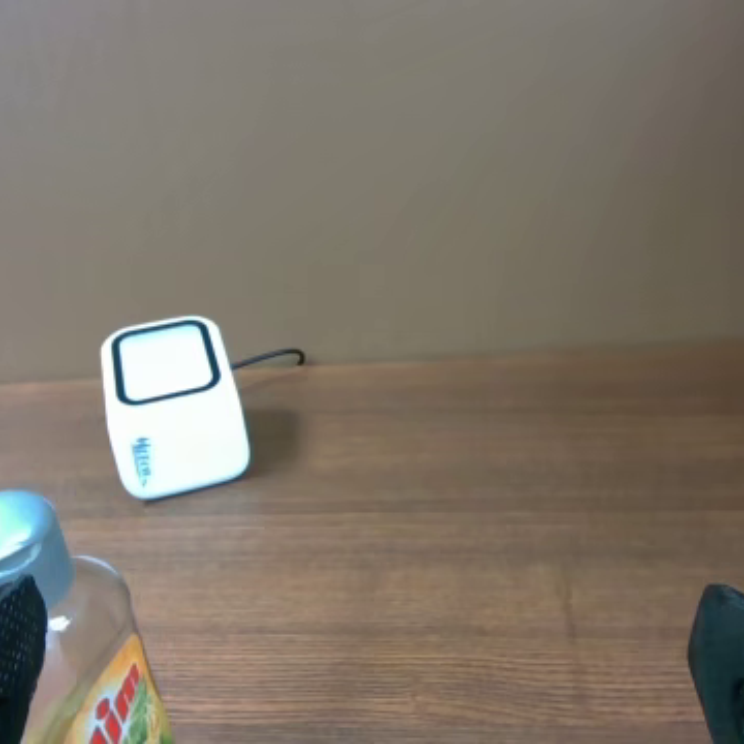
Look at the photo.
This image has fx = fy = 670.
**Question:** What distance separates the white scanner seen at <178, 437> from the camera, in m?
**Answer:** Somewhere near 0.45 m.

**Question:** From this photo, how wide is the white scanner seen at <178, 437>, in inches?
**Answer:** Just about 3 in.

